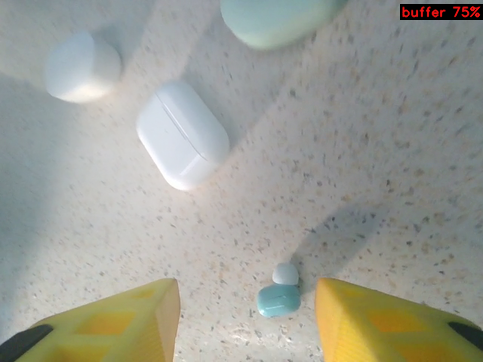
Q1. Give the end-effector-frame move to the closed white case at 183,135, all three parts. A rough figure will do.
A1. left by 33 mm / up by 27 mm / forward by 80 mm

